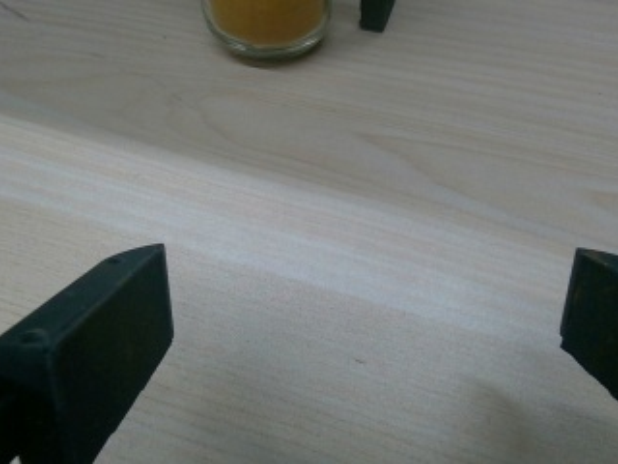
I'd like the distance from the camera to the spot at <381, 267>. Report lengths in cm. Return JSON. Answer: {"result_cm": 17.6}
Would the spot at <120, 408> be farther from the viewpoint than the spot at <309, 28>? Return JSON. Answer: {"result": false}
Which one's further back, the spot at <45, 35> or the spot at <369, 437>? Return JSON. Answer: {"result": "spot at <45, 35>"}
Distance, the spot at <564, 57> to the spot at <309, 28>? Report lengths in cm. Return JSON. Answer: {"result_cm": 16.2}
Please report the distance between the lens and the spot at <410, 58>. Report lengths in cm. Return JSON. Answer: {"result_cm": 25.9}
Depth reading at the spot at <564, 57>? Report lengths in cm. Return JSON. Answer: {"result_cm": 25.6}
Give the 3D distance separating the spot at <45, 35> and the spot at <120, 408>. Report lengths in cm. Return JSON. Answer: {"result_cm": 30.2}
